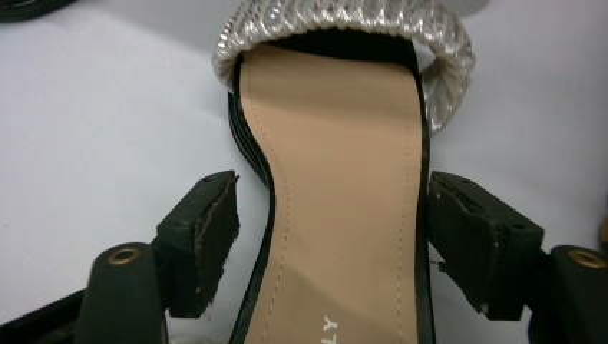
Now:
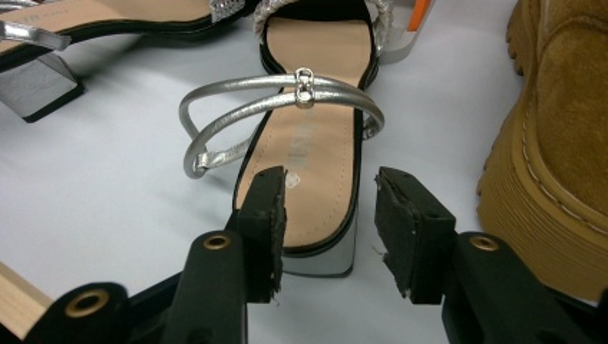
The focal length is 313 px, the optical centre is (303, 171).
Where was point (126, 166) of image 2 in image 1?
[76, 170]
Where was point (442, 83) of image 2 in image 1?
[541, 52]
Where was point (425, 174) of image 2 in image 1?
[520, 201]
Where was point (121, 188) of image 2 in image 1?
[68, 205]
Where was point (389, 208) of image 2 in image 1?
on the gripper
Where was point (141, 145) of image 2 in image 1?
[96, 135]
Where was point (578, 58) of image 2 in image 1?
out of view
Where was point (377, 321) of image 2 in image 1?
out of view
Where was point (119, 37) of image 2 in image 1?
out of view
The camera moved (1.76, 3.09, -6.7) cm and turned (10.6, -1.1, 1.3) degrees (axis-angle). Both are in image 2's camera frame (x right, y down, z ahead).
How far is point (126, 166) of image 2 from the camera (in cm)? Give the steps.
In image 1: (76, 170)
Lens distortion: small
Without the rotation = (76, 170) rotated by (-10.6, 1.1, -1.3) degrees = (82, 233)
Shift in y = 233 - 166 = 67 px
Pixels from centre = 233 - 171 = 62 px
Depth = (focal length × move down - pixels from centre × move ahead) / shift = (313 × 3.09 - 62 × (-6.7)) / 67 = (967.17 - (-415.4)) / 67 = 1382.57 / 67 = 20.6 cm
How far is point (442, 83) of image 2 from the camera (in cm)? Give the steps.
In image 1: (541, 52)
Lens distortion: small
Without the rotation = (541, 52) rotated by (-10.6, 1.1, -1.3) degrees = (536, 108)
Shift in x = 536 - 442 = 94 px
Pixels from centre = 536 - 303 = 233 px
Depth = (focal length × move right - pixels from centre × move ahead) / shift = (313 × 1.76 - 233 × (-6.7)) / 94 = (550.88 - (-1561.1)) / 94 = 2111.98 / 94 = 22.5 cm
